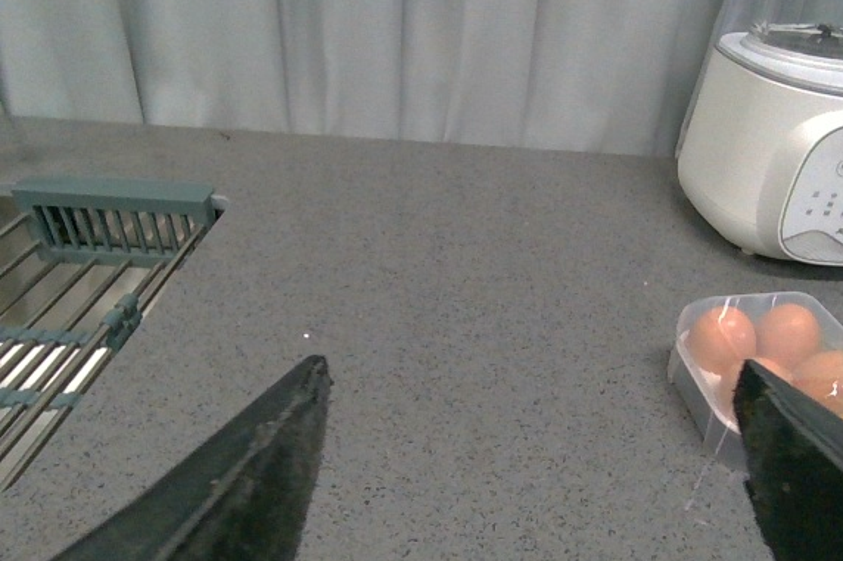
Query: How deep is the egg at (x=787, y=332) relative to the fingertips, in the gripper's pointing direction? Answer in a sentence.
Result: The forward distance from the fingertips along the approach axis to the egg at (x=787, y=332) is 22.7 centimeters.
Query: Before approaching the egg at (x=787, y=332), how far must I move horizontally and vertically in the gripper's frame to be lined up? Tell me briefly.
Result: Shift 19.4 centimeters to the right and 15.7 centimeters down.
